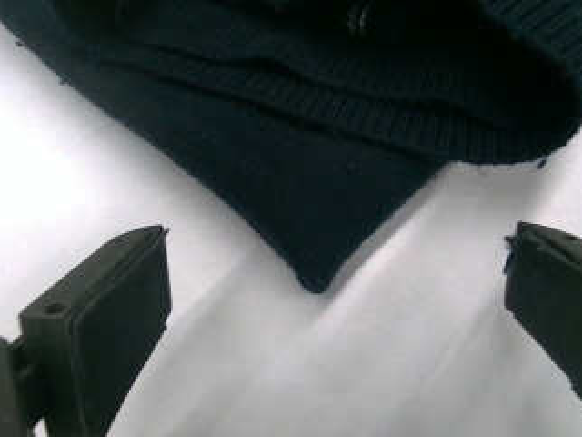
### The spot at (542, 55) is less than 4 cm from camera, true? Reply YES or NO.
NO

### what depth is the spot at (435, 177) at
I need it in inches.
5.3

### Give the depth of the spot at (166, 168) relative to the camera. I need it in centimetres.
14.1

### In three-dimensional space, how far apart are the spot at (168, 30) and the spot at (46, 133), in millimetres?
62

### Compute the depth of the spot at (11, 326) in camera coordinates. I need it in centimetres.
11.7

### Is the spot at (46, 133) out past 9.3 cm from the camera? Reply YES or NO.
YES

